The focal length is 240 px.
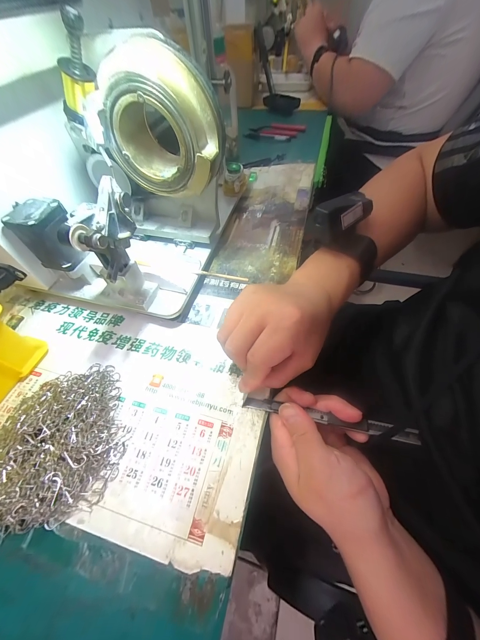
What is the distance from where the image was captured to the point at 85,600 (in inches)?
6.35

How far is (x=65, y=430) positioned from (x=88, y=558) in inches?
3.66

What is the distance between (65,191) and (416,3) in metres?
0.798

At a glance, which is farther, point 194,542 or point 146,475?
point 146,475

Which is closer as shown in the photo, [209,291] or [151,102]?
[151,102]

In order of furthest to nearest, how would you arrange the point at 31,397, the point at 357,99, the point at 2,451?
the point at 357,99, the point at 31,397, the point at 2,451

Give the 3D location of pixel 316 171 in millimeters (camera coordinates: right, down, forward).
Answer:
(140, -274, 445)

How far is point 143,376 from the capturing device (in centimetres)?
24.9

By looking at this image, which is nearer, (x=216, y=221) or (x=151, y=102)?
(x=151, y=102)

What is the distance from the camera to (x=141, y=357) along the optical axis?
10.32 inches

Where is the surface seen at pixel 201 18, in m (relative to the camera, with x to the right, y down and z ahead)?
(-0.046, -0.359, 0.288)

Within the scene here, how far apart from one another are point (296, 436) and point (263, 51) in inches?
41.40

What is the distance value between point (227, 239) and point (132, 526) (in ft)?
1.134

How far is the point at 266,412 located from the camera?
222 millimetres

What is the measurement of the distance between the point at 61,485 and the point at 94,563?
60 millimetres

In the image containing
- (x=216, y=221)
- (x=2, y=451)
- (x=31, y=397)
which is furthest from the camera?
(x=216, y=221)

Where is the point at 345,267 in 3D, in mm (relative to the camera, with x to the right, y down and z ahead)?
(109, -54, 249)

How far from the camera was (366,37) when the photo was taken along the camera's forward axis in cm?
54.6

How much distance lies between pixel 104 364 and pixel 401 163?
0.422m

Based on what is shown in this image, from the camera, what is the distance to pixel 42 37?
23.4 cm

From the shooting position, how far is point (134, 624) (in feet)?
0.505

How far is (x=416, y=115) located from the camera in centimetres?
66.6

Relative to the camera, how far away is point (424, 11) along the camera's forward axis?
0.511 m
